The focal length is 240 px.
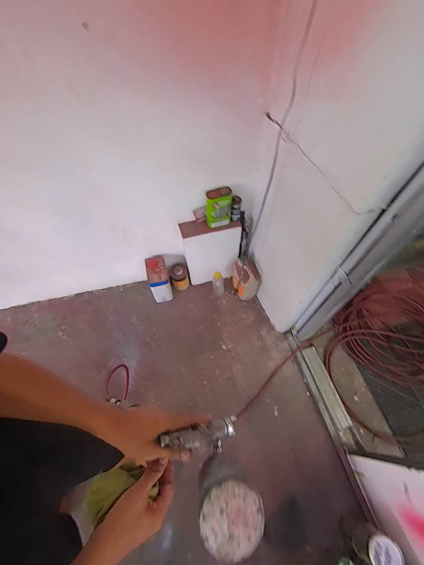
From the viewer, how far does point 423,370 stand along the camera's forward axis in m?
1.244

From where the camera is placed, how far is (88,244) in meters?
1.306

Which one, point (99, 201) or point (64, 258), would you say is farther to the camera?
point (64, 258)

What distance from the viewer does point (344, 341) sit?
1.327 meters

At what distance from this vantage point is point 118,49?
70.7cm

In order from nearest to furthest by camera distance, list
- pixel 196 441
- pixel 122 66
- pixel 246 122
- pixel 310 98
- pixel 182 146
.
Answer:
pixel 196 441, pixel 310 98, pixel 122 66, pixel 246 122, pixel 182 146

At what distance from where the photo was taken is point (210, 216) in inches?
43.01

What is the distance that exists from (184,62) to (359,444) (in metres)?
1.697

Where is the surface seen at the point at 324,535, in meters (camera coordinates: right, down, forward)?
(0.441, 0.991, 0.924)

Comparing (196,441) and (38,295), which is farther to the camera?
(38,295)

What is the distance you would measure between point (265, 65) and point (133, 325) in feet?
4.329

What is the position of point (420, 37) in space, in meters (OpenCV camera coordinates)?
(0.430, -0.507, 0.487)

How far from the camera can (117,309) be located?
1462mm

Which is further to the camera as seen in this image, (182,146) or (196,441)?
(182,146)

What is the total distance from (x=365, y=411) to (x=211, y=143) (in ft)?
4.779

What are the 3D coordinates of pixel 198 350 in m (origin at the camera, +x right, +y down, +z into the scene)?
(-0.077, 0.377, 1.306)

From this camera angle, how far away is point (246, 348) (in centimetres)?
132.7

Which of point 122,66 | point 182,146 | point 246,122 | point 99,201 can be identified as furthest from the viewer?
point 99,201

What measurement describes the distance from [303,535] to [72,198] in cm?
174.6

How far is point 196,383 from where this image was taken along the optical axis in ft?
4.016

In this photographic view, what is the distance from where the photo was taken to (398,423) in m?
1.130

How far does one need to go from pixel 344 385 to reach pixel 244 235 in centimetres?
97.4

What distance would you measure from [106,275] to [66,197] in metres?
0.514
